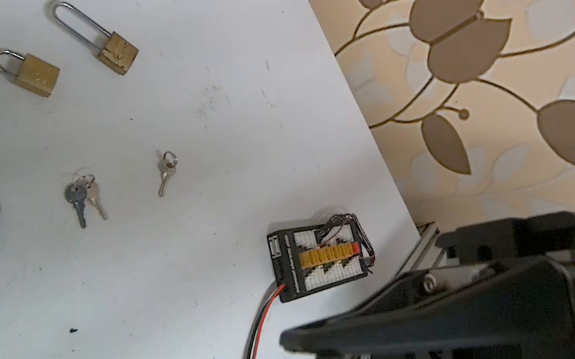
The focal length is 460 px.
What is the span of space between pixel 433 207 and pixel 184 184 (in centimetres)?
48.1

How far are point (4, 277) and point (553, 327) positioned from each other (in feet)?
1.06

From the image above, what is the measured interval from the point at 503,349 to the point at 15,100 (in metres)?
0.36

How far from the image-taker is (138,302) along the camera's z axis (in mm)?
376

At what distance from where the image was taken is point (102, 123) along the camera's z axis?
15.73 inches

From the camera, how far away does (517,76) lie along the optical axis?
2.061 feet

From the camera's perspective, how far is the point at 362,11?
733mm

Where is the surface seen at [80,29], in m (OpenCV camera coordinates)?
(-0.177, -0.124, 0.410)

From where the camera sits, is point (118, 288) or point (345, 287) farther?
point (345, 287)

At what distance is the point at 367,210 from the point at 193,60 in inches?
11.82

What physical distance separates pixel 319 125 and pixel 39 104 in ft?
1.12

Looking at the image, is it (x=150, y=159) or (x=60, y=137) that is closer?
(x=60, y=137)

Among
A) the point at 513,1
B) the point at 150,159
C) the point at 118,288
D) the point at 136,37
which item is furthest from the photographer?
the point at 513,1

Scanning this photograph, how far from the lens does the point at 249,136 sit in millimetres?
517

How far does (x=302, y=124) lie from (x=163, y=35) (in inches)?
7.90

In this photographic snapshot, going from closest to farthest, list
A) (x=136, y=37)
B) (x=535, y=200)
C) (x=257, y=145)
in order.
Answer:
(x=136, y=37) → (x=257, y=145) → (x=535, y=200)

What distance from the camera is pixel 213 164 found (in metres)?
0.47

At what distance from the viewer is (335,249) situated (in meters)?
0.53

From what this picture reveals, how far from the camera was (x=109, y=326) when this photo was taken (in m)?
0.36

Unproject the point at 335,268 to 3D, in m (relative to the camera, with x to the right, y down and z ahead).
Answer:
(0.058, 0.093, 0.525)

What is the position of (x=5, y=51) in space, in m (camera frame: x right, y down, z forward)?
(-0.208, -0.091, 0.361)

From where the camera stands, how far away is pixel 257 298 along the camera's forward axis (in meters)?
0.46

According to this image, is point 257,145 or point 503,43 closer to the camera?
point 257,145
